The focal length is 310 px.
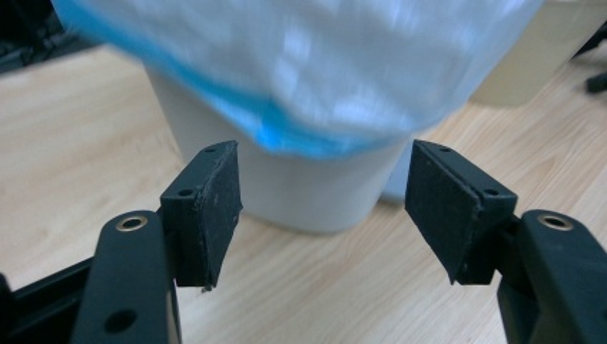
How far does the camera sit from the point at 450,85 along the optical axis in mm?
107

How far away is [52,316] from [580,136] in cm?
47.6

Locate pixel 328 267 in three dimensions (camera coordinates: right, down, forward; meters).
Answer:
(0.020, 0.075, 0.246)

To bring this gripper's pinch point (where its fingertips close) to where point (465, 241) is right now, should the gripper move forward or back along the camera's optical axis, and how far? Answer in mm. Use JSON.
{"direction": "back", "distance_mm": 32}

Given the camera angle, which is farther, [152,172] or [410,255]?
[152,172]

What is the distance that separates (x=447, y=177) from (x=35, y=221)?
315 mm

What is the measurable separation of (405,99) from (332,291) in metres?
0.170

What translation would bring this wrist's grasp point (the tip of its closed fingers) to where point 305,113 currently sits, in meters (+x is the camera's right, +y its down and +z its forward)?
(-0.009, -0.024, 0.009)

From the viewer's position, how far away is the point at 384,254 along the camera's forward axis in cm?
25.5

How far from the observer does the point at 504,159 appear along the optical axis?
326 millimetres

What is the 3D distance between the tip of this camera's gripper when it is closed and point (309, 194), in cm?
10.2

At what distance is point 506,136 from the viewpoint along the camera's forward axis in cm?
34.8

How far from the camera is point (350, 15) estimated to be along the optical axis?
0.097m

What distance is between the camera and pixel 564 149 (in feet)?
1.115

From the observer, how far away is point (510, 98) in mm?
365

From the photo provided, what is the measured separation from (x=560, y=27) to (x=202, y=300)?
0.401 metres

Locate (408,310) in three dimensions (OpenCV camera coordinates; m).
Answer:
(0.078, 0.102, 0.229)

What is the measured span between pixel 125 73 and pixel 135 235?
1.277ft

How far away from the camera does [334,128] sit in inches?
4.79

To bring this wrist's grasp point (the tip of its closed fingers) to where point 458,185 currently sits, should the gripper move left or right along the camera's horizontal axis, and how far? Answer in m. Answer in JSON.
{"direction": "right", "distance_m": 0.031}

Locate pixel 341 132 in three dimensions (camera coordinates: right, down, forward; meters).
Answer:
(0.015, -0.016, 0.123)

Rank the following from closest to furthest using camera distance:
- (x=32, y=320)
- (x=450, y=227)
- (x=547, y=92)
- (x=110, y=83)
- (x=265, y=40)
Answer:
(x=32, y=320)
(x=450, y=227)
(x=265, y=40)
(x=110, y=83)
(x=547, y=92)

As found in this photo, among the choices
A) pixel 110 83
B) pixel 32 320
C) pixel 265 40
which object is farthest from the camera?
pixel 110 83

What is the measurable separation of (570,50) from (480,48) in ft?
1.085

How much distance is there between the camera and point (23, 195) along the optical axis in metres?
0.270

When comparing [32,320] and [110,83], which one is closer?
[32,320]
